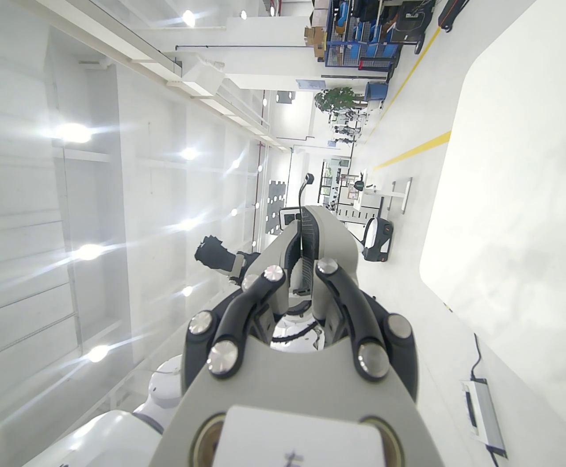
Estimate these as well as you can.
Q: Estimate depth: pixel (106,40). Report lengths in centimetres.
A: Depth: 319 centimetres.
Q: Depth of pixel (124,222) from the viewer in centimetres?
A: About 387 centimetres.
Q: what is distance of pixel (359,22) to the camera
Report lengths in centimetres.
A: About 359 centimetres.
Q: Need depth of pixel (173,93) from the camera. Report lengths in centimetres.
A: Pixel (173,93) sits about 455 centimetres away.
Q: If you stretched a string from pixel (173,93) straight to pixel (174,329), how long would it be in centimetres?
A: About 579 centimetres, straight-line.
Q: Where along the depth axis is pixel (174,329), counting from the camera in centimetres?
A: Estimated at 508 centimetres.
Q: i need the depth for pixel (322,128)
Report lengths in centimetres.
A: Pixel (322,128) sits about 721 centimetres away.
